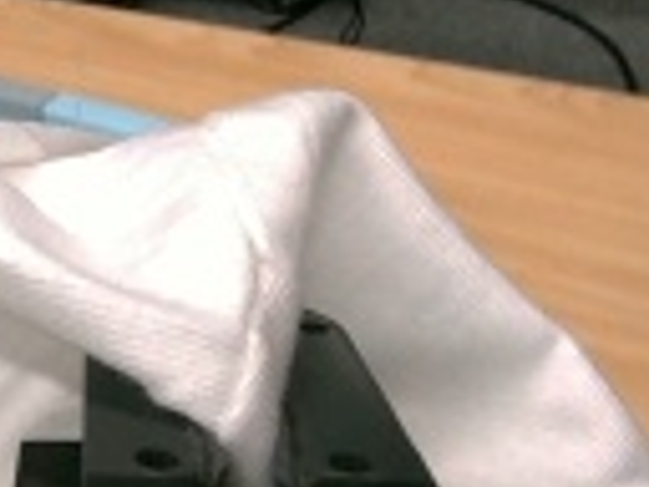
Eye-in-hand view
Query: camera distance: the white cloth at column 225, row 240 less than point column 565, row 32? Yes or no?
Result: yes
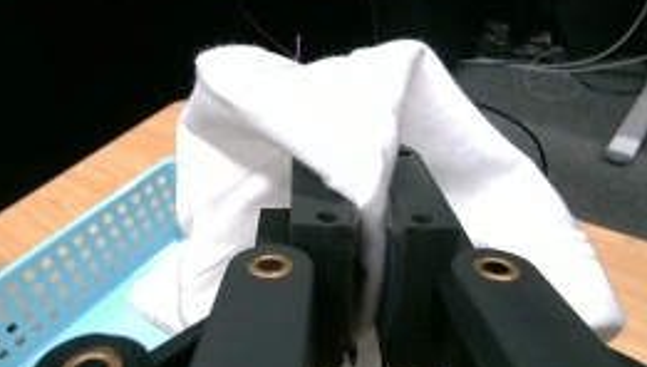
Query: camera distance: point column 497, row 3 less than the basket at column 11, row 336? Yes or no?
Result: no
